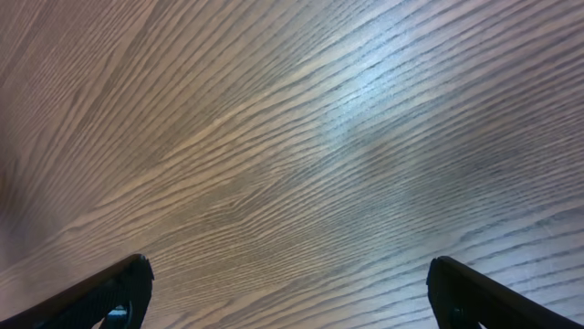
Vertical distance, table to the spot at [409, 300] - 0.0 inches
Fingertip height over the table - 5.7 inches
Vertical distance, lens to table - 8.7 inches
